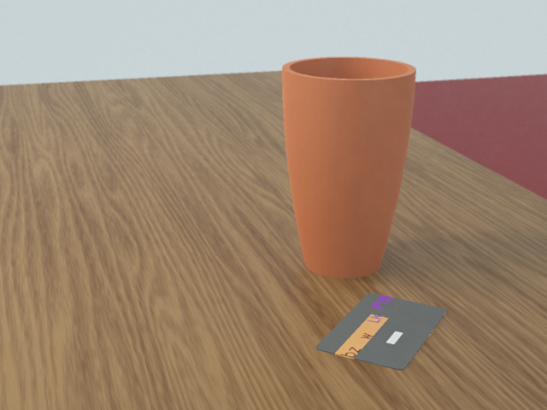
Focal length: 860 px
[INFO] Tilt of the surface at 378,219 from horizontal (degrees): 81
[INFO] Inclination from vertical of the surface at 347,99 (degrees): 1
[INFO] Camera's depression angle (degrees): 19
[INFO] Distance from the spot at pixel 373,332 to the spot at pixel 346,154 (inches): 4.5
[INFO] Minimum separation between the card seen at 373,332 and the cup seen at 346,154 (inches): 1.0
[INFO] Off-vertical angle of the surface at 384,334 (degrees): 90
